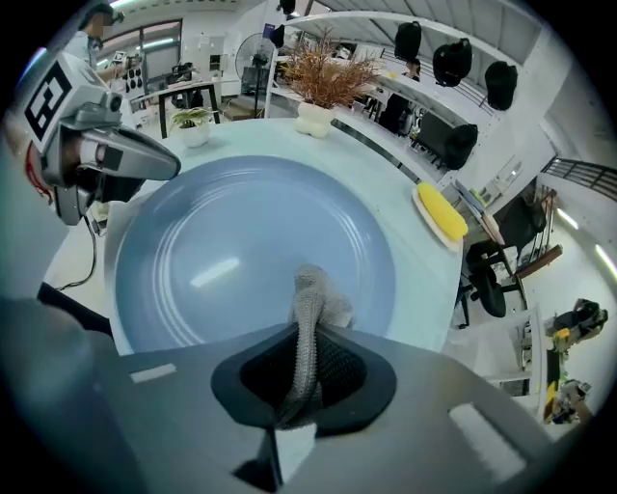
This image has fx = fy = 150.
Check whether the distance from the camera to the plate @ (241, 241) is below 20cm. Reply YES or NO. YES
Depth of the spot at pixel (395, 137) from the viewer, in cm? 94.6cm
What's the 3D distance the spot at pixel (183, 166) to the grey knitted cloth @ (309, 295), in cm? 28.6cm
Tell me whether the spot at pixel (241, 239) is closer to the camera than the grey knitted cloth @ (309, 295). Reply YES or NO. NO
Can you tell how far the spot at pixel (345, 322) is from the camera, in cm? 11.2cm
